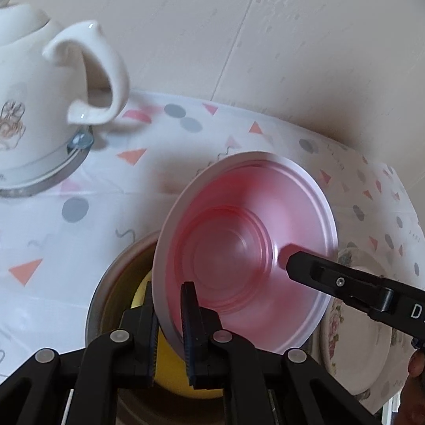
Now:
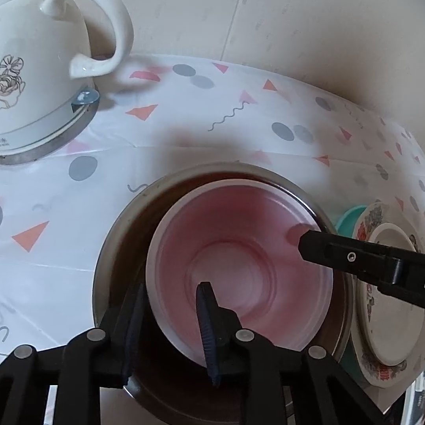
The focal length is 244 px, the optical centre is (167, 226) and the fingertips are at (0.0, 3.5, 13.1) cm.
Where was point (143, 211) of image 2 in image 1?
[131, 260]
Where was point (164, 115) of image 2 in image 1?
[153, 160]
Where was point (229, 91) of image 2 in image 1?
[215, 136]
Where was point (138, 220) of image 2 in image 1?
[127, 268]
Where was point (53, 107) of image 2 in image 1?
[50, 150]
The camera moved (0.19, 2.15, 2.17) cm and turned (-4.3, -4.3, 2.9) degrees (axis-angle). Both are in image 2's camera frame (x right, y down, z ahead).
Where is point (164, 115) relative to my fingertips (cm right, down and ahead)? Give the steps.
Match in image 1: (153, 160)
Lens distortion: too large to triangulate
Depth by eye ≈ 21.9 cm
Right of the camera ≈ -0.3 cm
Down from the camera ≈ -10.7 cm
Offset = (right, down, depth) − fingertips = (-0.3, -10.7, 21.9) − (0.0, 3.5, 13.1) = (-0.3, -14.2, 8.8) cm
Would closing now pinch that exact spot? no
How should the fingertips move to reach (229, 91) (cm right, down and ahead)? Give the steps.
Match in image 1: (215, 136)
Lens distortion: too large to triangulate
Depth by eye ≈ 24.7 cm
Right of the camera ≈ 7.2 cm
Down from the camera ≈ -15.8 cm
Offset = (right, down, depth) − fingertips = (7.2, -15.8, 24.7) − (0.0, 3.5, 13.1) = (7.2, -19.3, 11.6) cm
Would closing now pinch that exact spot? no
